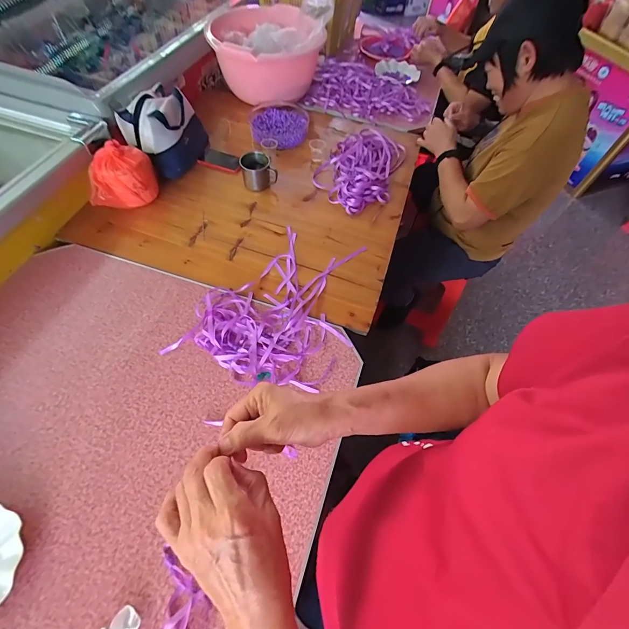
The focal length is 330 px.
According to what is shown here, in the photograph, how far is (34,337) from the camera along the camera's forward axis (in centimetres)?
70.5

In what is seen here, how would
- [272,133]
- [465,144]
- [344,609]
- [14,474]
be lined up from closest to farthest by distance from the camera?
[344,609]
[14,474]
[272,133]
[465,144]

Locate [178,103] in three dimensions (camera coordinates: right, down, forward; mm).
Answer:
(-389, -604, 952)

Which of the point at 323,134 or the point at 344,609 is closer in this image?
the point at 344,609

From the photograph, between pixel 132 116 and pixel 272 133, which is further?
pixel 272 133

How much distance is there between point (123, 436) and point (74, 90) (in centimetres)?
93.4

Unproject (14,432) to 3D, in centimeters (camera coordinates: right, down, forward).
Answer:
(-54.3, 21.4, 60.4)

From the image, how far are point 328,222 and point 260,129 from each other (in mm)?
457

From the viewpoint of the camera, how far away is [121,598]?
503mm

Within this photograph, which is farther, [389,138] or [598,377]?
[389,138]

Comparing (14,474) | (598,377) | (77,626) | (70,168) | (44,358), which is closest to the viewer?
(598,377)

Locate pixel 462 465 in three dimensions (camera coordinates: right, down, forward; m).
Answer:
(0.107, 0.109, 0.240)

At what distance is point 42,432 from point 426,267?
110.6cm

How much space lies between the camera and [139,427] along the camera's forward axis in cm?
62.7

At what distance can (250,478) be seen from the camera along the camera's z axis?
12.13 inches

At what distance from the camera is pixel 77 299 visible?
75.9 centimetres

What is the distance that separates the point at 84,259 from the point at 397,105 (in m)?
1.133

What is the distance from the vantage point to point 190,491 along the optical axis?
27.8 cm

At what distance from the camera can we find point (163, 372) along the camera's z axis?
683mm

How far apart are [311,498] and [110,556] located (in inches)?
12.93

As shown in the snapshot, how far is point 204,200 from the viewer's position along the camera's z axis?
94.0 centimetres

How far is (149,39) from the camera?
163.6 centimetres

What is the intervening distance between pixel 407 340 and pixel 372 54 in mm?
1291
